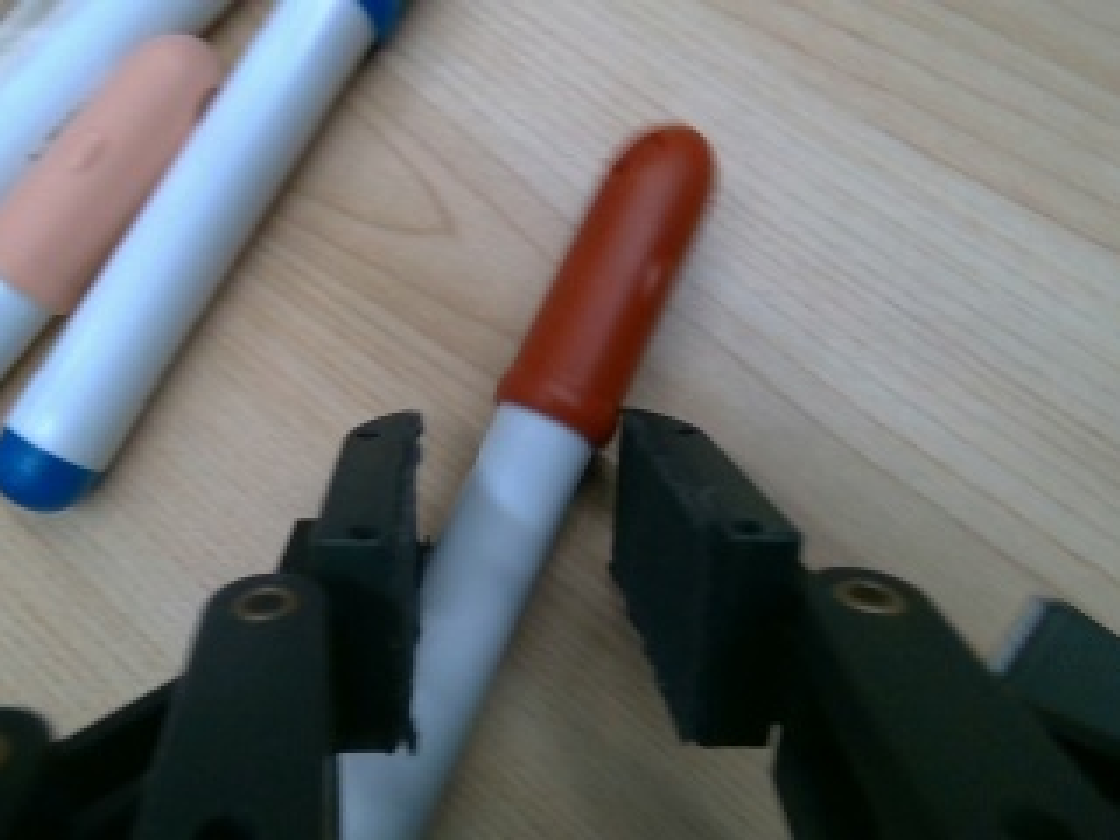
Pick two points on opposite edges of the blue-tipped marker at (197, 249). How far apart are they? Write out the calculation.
Physical size ≈ 1.5 cm
Opposite edges: (140, 213), (229, 269)
Size in pixels = √((229 − 140)² + (269 − 213)²) = 105 px
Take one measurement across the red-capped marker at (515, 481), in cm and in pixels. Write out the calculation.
Physical size ≈ 1.3 cm
Opposite edges: (479, 464), (564, 504)
Size in pixels = √((564 − 479)² + (504 − 464)²) = 94 px
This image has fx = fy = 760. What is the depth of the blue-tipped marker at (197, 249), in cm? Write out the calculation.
Distance = focal length × physical size / size in pixels = 760 × 1.5 / 105 = 10.9 cm
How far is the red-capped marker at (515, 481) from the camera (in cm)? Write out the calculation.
Distance = focal length × physical size / size in pixels = 760 × 1.3 / 94 = 10.5 cm
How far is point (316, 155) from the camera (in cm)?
12.6
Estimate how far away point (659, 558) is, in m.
0.079
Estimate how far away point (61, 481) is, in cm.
10.8
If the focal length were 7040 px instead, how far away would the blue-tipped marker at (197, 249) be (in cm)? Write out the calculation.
Distance = focal length × physical size / size in pixels = 7040 × 1.5 / 105 = 100.6 cm
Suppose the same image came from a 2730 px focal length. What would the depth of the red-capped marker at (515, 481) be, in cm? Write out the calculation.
Distance = focal length × physical size / size in pixels = 2730 × 1.3 / 94 = 37.8 cm
